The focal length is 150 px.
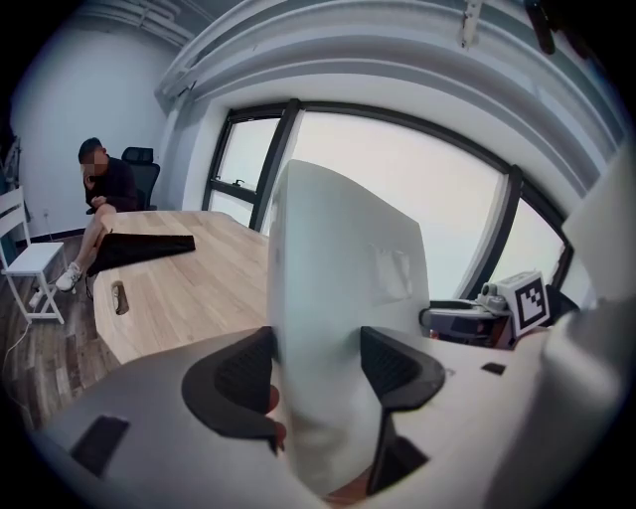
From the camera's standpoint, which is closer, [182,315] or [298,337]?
[298,337]

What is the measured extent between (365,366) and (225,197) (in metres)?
1.868

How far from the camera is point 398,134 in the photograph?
777mm

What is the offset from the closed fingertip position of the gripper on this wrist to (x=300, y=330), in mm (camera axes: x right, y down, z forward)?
(-17, -9, -30)

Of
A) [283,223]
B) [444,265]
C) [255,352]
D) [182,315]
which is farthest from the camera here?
[444,265]

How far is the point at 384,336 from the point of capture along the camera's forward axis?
7.3 cm

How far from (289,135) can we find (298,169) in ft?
4.309

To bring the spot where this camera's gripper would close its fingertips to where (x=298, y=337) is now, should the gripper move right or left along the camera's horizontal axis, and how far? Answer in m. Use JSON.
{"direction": "left", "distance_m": 0.018}

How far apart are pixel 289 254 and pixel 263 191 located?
48.38 inches

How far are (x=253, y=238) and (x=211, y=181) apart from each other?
1393 millimetres

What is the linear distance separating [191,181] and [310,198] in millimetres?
1975

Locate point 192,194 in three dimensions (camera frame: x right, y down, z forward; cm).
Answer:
(-142.5, -66.8, 136.5)

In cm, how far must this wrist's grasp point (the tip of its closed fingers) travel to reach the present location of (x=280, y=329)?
4.2

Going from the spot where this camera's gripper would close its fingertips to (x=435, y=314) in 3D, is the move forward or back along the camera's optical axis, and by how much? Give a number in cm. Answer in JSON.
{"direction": "forward", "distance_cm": 4.7}

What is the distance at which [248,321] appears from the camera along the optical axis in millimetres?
284

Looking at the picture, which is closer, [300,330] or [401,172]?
[300,330]

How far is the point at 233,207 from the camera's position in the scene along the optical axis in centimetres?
142.6

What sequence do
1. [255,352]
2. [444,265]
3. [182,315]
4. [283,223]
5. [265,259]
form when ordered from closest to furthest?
1. [255,352]
2. [283,223]
3. [182,315]
4. [265,259]
5. [444,265]

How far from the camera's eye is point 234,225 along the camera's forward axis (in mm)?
841

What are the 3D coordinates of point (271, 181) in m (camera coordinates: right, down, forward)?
(-0.371, -0.587, 1.143)

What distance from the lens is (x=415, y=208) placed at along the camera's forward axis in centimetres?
82.8

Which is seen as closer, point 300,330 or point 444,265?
point 300,330

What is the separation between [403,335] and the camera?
70 millimetres

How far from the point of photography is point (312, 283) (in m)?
0.091

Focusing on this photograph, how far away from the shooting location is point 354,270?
10.4 cm

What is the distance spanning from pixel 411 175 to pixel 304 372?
1.104 meters

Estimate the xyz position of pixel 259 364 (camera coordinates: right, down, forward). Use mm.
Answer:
(-32, 63, 70)
